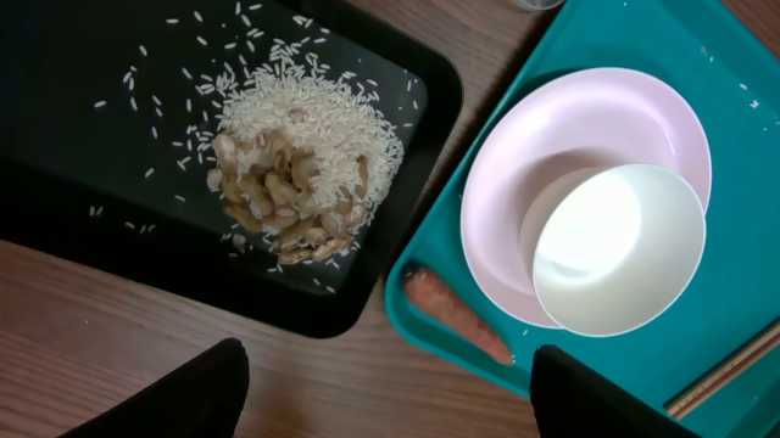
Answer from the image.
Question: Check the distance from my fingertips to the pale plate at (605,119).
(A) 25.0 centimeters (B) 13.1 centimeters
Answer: A

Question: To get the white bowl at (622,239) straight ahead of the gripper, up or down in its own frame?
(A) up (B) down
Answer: B

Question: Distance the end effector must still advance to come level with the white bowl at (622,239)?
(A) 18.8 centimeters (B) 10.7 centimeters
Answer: A

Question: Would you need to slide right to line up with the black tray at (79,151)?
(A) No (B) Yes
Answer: A

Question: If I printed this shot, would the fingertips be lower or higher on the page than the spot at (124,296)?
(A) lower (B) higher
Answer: A

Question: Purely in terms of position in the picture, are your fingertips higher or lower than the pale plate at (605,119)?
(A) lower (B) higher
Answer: A

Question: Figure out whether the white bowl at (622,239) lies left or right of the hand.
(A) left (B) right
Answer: B

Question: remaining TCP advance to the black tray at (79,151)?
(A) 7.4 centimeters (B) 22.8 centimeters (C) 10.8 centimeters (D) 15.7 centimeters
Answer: D

